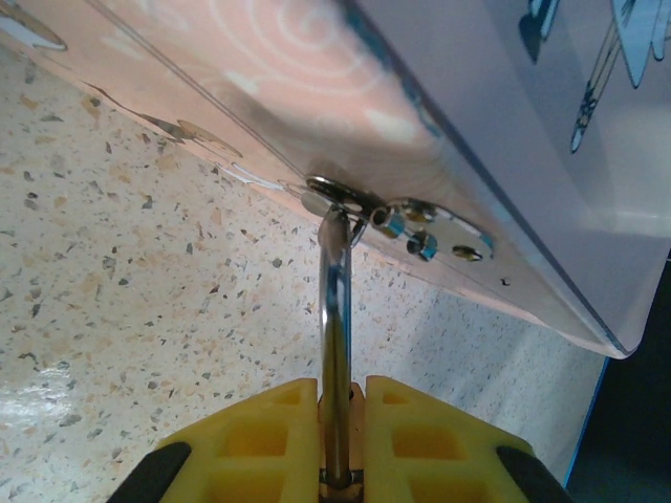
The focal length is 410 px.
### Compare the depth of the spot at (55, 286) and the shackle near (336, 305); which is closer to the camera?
shackle near (336, 305)

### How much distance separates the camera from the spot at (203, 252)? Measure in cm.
11.8

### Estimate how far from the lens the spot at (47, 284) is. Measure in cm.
9.3

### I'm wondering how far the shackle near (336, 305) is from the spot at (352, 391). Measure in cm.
2.5

